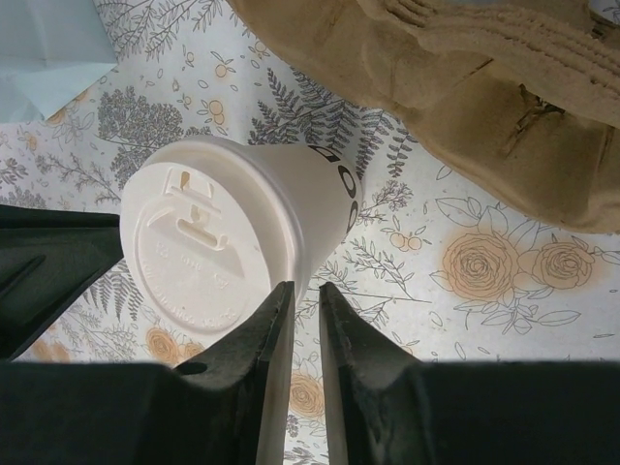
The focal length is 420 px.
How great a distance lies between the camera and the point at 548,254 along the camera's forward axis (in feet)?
0.720

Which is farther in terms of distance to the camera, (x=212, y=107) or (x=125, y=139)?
(x=125, y=139)

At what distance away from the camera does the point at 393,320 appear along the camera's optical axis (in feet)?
0.890

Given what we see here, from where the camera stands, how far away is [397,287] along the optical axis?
26.4cm

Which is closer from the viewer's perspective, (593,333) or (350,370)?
(350,370)

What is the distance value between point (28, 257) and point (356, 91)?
0.558 ft

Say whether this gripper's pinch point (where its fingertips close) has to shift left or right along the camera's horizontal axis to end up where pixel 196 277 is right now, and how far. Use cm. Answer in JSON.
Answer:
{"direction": "left", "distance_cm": 4.4}

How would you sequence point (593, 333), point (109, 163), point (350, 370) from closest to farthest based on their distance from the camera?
point (350, 370)
point (593, 333)
point (109, 163)

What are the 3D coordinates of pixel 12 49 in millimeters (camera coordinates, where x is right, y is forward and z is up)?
(-181, 252, 111)

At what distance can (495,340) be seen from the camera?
0.805 feet

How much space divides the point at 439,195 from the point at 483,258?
0.043 metres

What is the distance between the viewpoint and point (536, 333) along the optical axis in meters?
0.234

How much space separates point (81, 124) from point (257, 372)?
1.147 feet

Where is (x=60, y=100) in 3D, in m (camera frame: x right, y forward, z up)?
(-0.205, 0.342, 0.109)

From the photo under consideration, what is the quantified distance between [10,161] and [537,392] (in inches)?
19.61

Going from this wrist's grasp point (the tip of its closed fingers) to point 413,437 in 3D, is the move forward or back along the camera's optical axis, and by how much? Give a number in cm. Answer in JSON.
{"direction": "back", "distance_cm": 11.5}

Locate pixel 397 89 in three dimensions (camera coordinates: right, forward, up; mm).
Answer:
(37, 180, 61)

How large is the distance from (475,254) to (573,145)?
74mm

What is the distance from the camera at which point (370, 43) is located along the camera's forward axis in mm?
167

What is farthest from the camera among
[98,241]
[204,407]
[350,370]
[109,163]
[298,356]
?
[109,163]

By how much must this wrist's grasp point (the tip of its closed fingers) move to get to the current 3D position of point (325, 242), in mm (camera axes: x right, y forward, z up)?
(9, 44, 15)

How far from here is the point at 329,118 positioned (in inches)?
9.89

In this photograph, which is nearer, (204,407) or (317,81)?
(204,407)

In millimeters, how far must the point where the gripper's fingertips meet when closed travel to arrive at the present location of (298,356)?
183

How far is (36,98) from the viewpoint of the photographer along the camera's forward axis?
330 mm

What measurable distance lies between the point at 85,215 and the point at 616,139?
0.734 ft

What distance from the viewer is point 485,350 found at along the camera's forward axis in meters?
0.250
